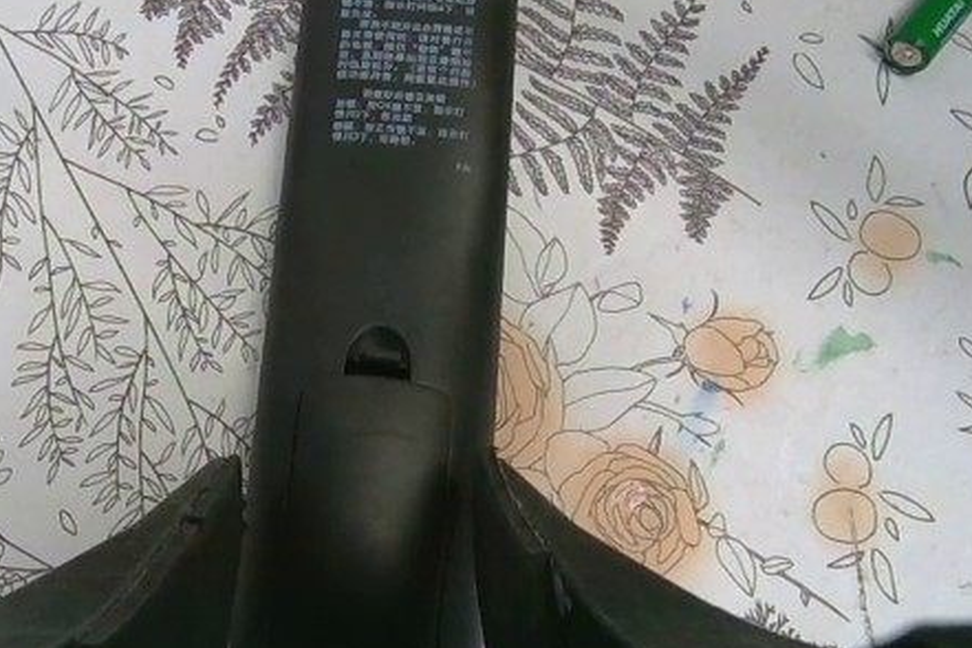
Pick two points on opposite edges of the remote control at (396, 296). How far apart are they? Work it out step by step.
Physical span ~ 4.5 cm
Edges: (272, 288), (501, 303)
Span in the image = sqrt((501 - 272)**2 + (303 - 288)**2) = 229 px
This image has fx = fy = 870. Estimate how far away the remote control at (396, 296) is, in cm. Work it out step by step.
Distance from the camera = focal length * physical span / span in the image = 870 * 4.5 / 229 = 17.1 cm
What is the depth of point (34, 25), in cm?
19.9
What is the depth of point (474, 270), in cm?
16.8
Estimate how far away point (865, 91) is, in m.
0.189
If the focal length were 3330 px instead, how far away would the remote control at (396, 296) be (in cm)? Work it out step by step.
Distance from the camera = focal length * physical span / span in the image = 3330 * 4.5 / 229 = 65.4 cm
